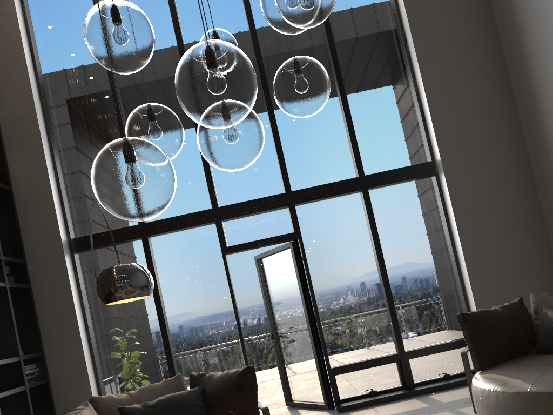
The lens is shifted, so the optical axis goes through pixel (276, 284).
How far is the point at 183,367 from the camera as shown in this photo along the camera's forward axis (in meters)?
5.41

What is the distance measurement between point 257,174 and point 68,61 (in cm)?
261

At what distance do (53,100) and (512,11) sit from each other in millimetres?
5183

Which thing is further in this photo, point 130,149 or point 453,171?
point 453,171

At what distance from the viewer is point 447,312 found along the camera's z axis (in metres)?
5.43

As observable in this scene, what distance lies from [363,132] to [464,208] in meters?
1.45

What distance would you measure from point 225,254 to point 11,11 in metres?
3.64

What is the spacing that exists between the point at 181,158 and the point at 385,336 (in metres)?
3.14

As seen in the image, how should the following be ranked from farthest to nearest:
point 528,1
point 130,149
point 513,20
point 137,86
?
1. point 137,86
2. point 513,20
3. point 528,1
4. point 130,149

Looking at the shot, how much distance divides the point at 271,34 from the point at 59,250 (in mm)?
3499

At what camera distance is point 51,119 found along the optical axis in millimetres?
5540

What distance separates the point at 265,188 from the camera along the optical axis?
5.50 meters

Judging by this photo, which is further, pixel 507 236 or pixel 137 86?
pixel 137 86

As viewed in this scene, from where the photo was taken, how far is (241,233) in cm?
548

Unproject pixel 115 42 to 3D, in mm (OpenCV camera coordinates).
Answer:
(-536, -806, 1578)

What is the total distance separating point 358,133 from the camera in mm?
5528

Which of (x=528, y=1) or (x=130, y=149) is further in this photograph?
(x=528, y=1)

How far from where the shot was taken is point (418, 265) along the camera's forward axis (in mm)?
5457

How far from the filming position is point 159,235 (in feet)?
17.9

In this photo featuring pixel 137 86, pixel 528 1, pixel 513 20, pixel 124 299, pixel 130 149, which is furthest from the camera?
pixel 137 86

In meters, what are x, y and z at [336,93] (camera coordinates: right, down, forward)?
(0.71, -2.24, 5.55)

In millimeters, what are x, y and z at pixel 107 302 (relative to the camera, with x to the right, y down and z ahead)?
(-948, 103, 2656)

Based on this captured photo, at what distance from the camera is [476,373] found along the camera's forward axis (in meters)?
4.11
